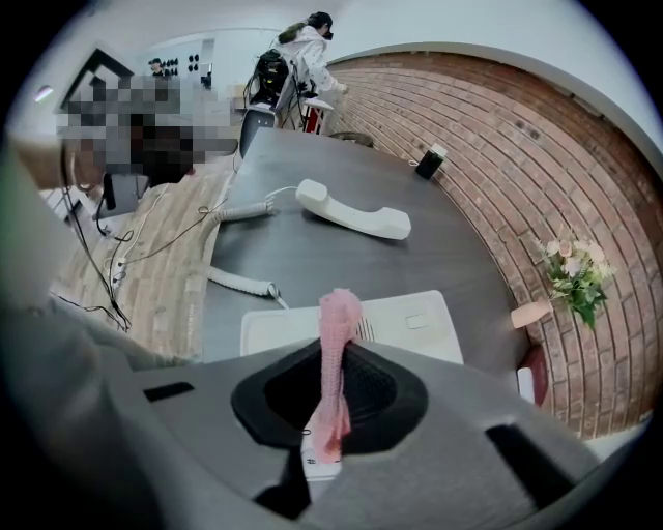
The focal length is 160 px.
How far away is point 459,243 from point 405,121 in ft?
3.053

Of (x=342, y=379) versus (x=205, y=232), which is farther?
(x=205, y=232)

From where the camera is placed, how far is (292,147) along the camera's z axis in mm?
394

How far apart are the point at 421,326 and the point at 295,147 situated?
520 mm

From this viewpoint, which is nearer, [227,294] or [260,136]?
[227,294]

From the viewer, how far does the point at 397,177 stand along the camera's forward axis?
487 mm

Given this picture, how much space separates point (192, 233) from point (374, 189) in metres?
1.277

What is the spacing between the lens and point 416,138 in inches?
27.93

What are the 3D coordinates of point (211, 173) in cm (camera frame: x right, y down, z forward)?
(-130.4, -93.2, 130.9)

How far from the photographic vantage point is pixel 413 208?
39.4 centimetres

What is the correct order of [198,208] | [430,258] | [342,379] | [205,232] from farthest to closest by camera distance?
[198,208]
[430,258]
[205,232]
[342,379]

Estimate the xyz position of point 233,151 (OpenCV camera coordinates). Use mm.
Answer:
(-119, -129, 146)

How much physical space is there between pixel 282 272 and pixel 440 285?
28.5 cm

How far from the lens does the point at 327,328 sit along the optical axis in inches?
3.55

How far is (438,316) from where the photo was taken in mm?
141

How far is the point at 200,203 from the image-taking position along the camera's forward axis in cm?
107.7

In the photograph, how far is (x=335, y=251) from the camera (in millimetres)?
235

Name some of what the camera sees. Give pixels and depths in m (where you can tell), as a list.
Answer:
- coiled cord [233, 278]
- pink cloth [337, 362]: 0.087 m
